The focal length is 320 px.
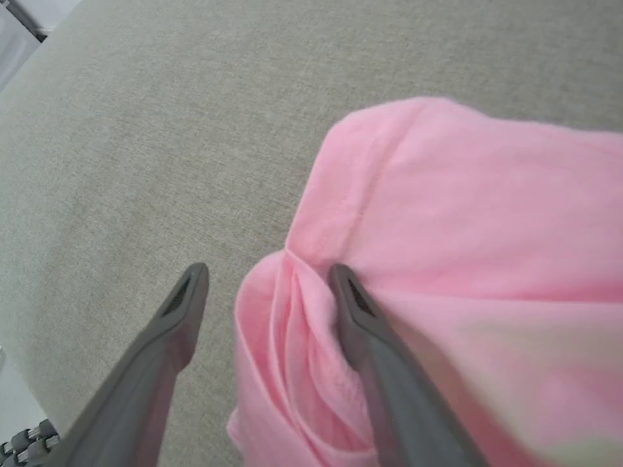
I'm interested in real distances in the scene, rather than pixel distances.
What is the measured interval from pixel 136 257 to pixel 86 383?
0.223 feet

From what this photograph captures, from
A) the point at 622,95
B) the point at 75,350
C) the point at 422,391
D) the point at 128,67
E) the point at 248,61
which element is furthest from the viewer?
the point at 128,67

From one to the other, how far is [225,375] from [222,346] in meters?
0.012

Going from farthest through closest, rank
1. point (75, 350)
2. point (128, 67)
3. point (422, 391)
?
point (128, 67) > point (75, 350) > point (422, 391)

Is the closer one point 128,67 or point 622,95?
point 622,95

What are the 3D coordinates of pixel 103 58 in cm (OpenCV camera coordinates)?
(-18.6, -15.8, 27.3)

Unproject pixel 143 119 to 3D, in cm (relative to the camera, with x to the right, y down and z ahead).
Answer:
(-11.2, -7.7, 20.7)

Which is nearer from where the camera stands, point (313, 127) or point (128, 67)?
point (313, 127)

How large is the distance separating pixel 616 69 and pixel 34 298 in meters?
0.304

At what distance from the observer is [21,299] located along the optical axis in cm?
18.0

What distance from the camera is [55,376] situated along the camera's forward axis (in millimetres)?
147

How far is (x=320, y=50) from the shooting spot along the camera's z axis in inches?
6.96

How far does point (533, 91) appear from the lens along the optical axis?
129mm

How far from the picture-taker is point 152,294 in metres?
0.151

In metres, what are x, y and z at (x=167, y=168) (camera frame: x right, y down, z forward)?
(-0.083, -0.038, 0.179)

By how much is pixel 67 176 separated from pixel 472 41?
0.854 feet

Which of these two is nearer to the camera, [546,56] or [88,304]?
[546,56]

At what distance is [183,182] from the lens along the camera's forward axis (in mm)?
170

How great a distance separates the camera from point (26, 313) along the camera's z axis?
6.83 inches

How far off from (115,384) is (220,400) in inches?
2.65

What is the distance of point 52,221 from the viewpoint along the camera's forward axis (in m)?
0.205

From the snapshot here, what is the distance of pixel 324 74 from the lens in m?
0.167

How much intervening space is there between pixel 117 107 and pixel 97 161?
47 mm
